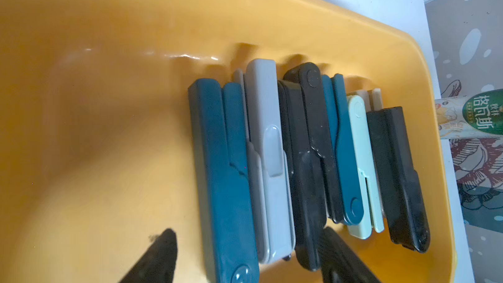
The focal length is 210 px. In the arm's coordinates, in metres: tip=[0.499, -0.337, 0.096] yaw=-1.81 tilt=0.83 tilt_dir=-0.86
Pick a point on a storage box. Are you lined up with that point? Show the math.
Storage box: pixel (79, 65)
Going straight down, the gripper lands at: (209, 214)
Gap right in the picture ≈ -0.077 m
Gap up in the picture ≈ 0.085 m
Picture right, in the arm's axes = (cos(yaw), sin(yaw)) = (cos(-1.81), sin(-1.81)) = (-0.237, -0.972)
Picture up, in the arm's axes = (-sin(yaw), cos(yaw)) = (0.972, -0.237)
Move = gap right × picture right + gap up × picture up = -0.077 × (-0.237, -0.972) + 0.085 × (0.972, -0.237) = (0.101, 0.055) m
Goal = tip + move = (0.499, -0.337) + (0.101, 0.055) = (0.600, -0.282) m
Length of the move = √(0.101² + 0.055²) = 0.115 m
Lined up (within 0.02 m)? 0.115 ≥ 0.02, so no
